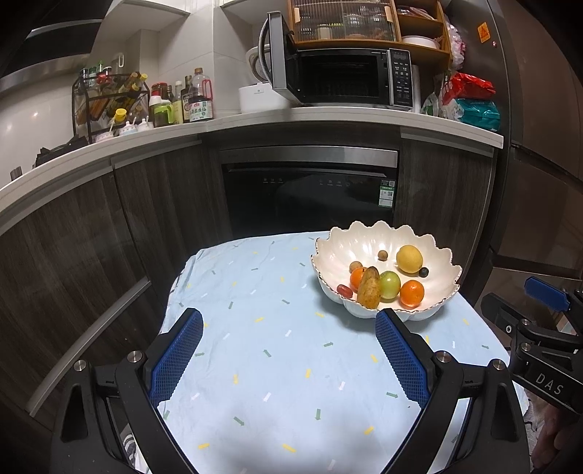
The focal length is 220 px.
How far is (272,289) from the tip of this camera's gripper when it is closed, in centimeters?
29.2

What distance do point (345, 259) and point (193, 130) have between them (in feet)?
1.96

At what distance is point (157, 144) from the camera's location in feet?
1.64

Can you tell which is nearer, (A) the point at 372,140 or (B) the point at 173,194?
(A) the point at 372,140

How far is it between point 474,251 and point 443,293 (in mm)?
447

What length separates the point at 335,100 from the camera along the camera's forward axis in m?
0.69

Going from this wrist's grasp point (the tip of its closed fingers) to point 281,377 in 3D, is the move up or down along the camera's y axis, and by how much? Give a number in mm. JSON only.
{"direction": "down", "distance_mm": 135}

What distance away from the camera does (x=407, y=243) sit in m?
0.45

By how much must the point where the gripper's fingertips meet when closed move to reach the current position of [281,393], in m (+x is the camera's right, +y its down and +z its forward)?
(-0.009, 0.147, 0.109)

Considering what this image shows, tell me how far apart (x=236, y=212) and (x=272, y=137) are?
12.35 inches

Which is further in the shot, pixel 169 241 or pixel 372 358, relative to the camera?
pixel 169 241

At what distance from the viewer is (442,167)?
0.50m

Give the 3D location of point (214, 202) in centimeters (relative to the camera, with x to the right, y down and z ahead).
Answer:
(-28.0, -17.0, 80.1)

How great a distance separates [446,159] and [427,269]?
13.69 inches

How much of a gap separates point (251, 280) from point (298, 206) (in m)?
0.36

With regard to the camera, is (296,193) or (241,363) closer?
(241,363)

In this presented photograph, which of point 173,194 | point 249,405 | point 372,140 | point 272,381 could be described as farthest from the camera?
point 173,194

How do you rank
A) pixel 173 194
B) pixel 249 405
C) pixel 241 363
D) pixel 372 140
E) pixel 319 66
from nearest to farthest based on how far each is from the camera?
pixel 249 405
pixel 241 363
pixel 372 140
pixel 173 194
pixel 319 66

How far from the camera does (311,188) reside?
68.0cm

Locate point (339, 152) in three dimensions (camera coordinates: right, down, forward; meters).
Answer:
(0.145, -0.273, 0.591)

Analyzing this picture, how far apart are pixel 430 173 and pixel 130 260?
861 millimetres

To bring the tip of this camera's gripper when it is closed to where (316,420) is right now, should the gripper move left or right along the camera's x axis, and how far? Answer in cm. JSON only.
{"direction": "right", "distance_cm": 3.2}

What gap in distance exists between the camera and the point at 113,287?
43.6 cm

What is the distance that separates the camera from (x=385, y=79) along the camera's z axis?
0.58m

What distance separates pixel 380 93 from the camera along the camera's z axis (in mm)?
616

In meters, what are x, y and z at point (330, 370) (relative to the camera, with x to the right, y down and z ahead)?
(0.056, 0.165, 0.265)

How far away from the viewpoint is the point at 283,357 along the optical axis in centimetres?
28.9
